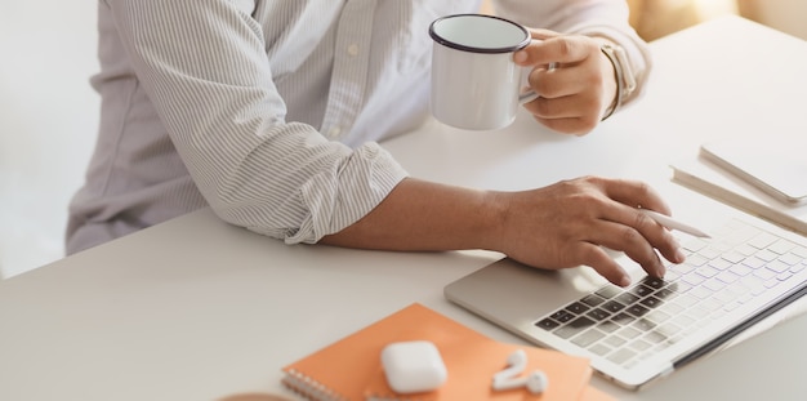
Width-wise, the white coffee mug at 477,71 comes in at 0.09 meters.
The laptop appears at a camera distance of 1.23 meters.
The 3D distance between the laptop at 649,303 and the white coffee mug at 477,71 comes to 0.22 meters.
